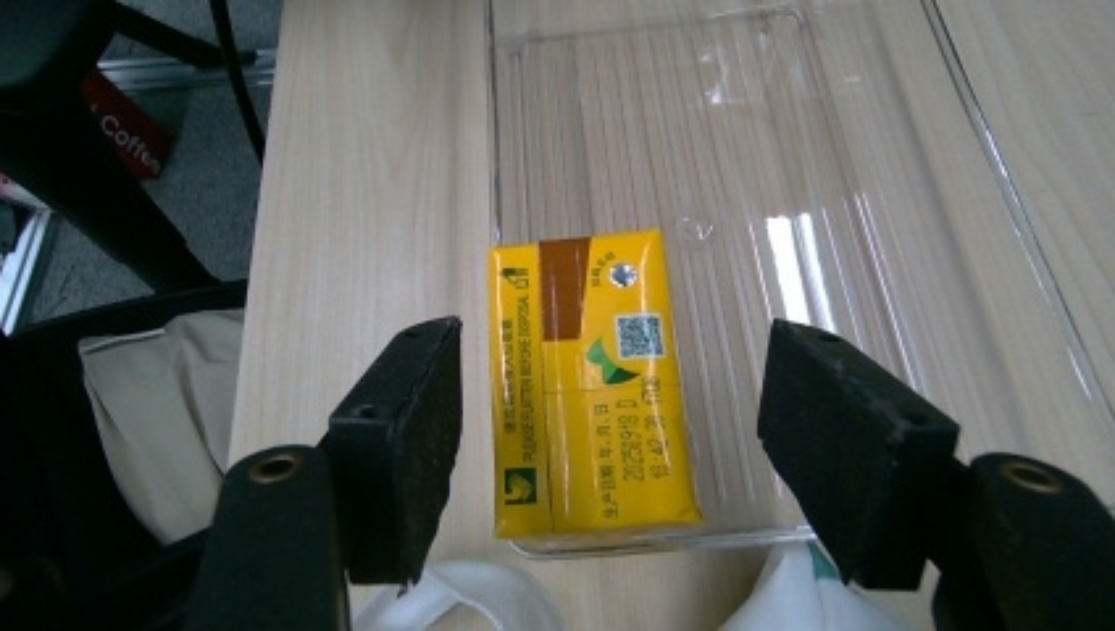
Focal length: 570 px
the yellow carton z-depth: 5 inches
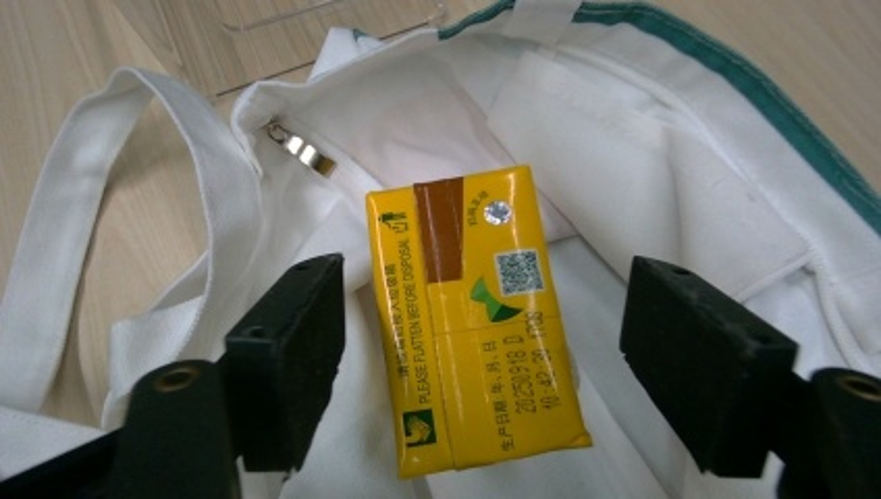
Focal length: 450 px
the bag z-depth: 7 inches
